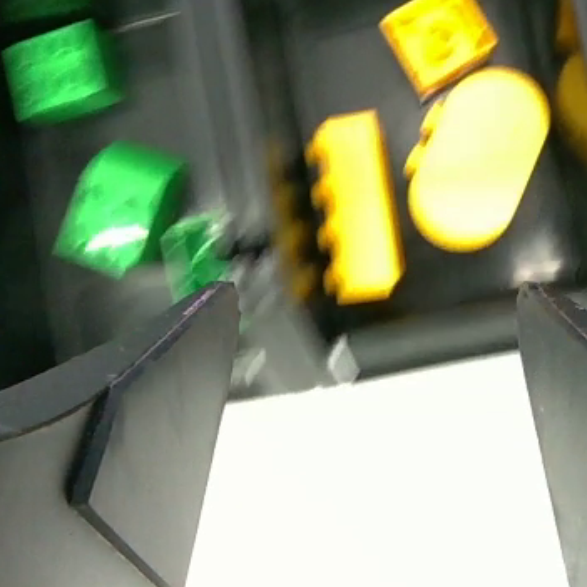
If the photo were rotated 90 degrees clockwise, which would be further right: the green brick at (57, 72) or the green lego at (129, 191)?
the green brick
Starting at the middle of the photo, does the path to the green lego at (129, 191) head away from or towards the right border?
away from
